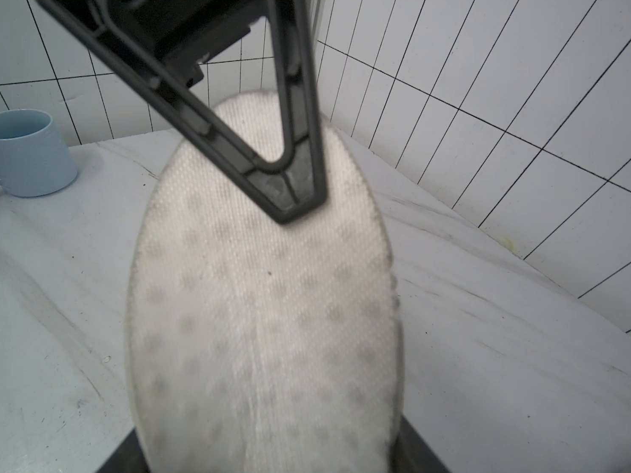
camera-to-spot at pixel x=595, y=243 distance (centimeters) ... 44.8
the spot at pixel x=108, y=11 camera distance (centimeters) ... 5.4
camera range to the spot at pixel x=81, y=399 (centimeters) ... 22.8
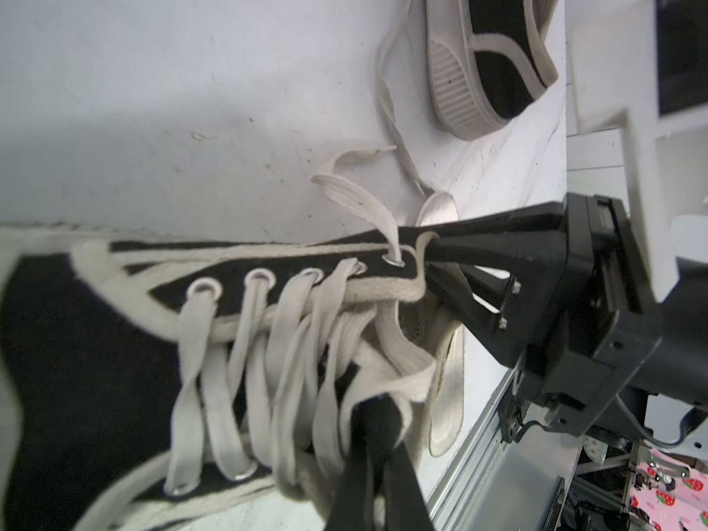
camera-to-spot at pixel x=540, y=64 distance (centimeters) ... 18.5
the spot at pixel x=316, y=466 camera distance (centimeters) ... 8.5
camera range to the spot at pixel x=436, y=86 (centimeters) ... 21.9
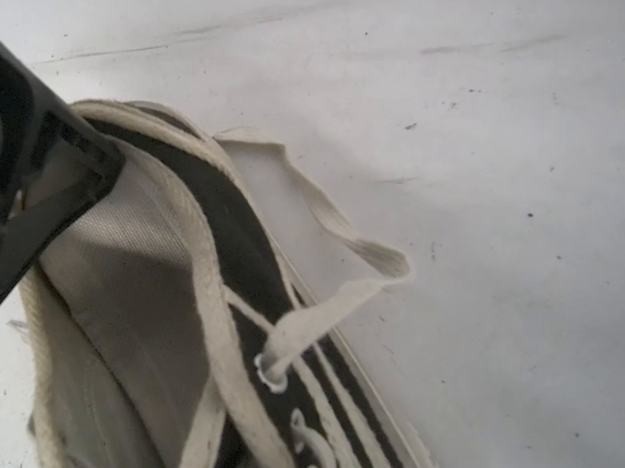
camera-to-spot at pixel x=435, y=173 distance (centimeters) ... 19.4
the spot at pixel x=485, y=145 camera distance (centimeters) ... 19.5
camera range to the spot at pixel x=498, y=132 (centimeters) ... 19.6
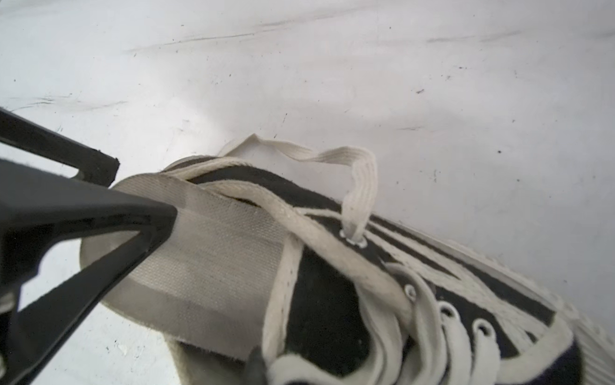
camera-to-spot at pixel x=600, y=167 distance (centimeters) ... 16.4
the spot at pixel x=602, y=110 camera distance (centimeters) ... 16.9
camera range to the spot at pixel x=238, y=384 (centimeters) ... 11.1
